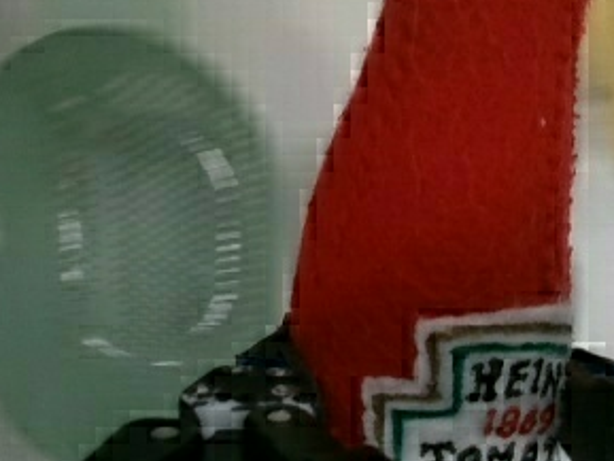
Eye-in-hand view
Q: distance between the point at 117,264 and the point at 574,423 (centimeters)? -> 29
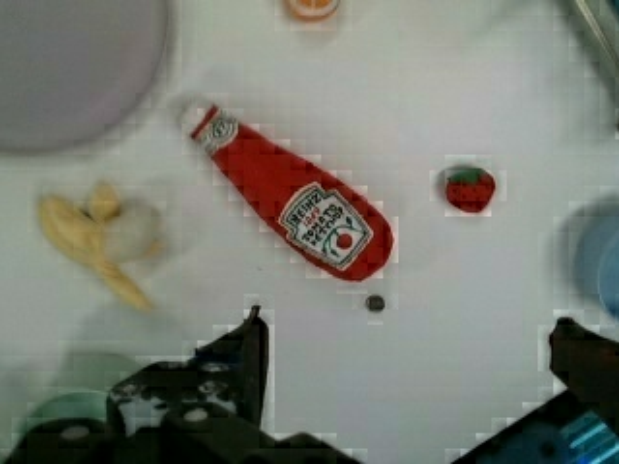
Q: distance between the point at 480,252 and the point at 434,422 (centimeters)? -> 15
